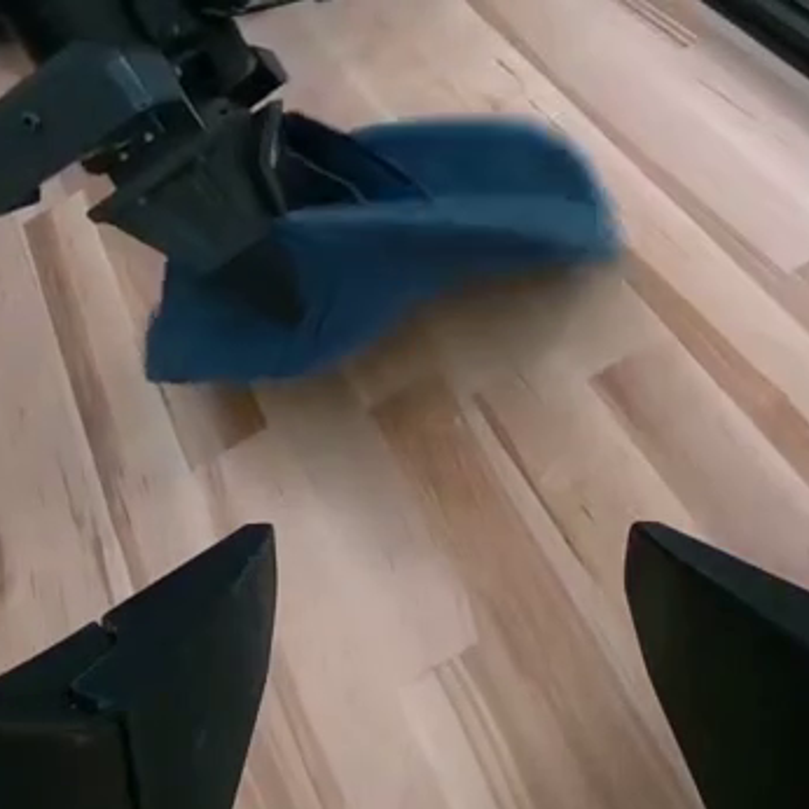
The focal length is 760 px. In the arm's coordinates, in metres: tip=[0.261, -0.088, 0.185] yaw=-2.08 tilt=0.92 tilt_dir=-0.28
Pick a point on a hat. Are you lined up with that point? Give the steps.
Hat: pixel (403, 223)
Going straight down, the gripper lands at: (576, 738)
Offset right in the image ≈ -0.037 m
Offset up in the image ≈ 0.169 m
Image right, in the arm's axes = (cos(yaw), sin(yaw)) = (cos(-2.08), sin(-2.08)) = (-0.487, -0.873)
Image up, in the arm's axes = (-sin(yaw), cos(yaw)) = (0.873, -0.487)
Move = offset right * image right + offset up * image up = -0.037 * (-0.487, -0.873) + 0.169 * (0.873, -0.487) = (0.166, -0.050) m
New position = tip + move = (0.261, -0.088) + (0.166, -0.050) = (0.427, -0.138) m
Distance to move = sqrt(0.166^2 + (-0.050)^2) = 0.173 m
Lined up (within 0.02 m)? 0.173 >= 0.02, so no
